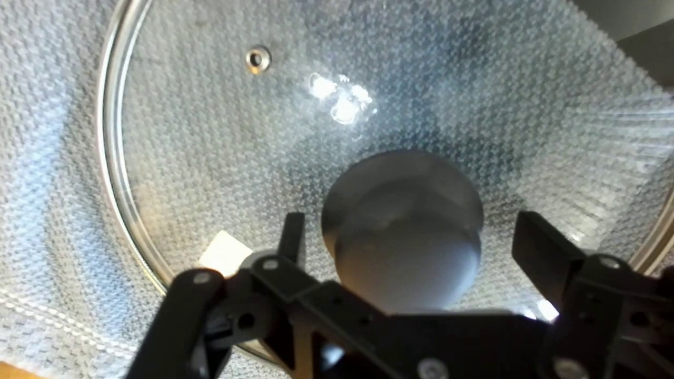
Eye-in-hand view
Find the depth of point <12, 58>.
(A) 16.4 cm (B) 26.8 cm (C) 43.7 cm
A
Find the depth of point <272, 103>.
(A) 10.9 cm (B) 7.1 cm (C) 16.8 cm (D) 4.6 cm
C
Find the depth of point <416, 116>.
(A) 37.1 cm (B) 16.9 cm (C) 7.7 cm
B
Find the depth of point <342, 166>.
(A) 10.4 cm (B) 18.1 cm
B
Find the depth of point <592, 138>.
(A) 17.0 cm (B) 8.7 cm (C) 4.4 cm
A
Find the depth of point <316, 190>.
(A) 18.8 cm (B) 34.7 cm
A
